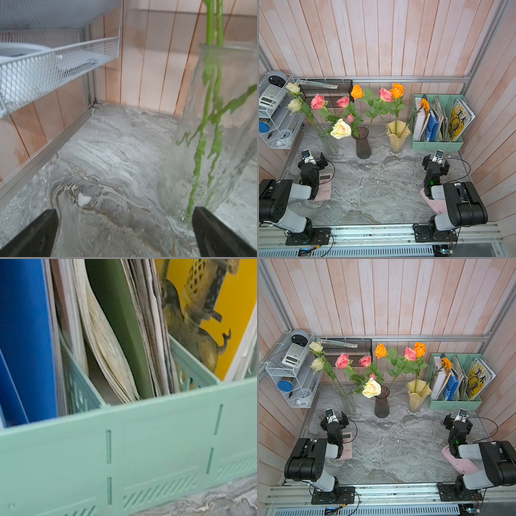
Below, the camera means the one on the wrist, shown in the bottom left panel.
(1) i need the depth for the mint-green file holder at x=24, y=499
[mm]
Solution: 215mm
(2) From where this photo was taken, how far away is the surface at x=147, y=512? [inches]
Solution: 10.4in
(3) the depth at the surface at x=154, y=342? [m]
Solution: 0.249m
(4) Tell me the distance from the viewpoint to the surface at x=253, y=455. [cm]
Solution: 27.5cm
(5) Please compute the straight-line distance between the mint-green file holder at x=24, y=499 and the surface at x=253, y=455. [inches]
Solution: 6.8in
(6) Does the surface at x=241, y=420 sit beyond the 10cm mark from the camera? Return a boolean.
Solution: true
